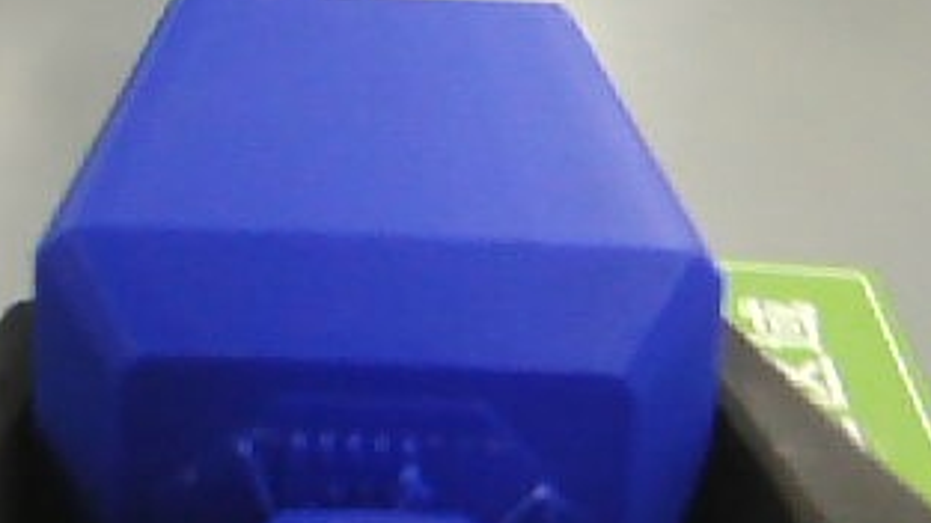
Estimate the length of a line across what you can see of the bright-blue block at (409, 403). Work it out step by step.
Physical size ≈ 4.5 cm
Edges: (32, 394), (716, 411)
Size in the image = √((716 − 32)² + (411 − 394)²) = 684 px
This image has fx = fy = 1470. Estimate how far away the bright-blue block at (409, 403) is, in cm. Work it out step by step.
Depth = focal length × physical size ÷ size in the image = 1470 × 4.5 ÷ 684 = 9.7 cm
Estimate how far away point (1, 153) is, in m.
2.110
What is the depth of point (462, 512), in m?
0.090
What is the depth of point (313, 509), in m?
0.090
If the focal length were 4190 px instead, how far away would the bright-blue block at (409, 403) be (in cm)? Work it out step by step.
Depth = focal length × physical size ÷ size in the image = 4190 × 4.5 ÷ 684 = 27.6 cm
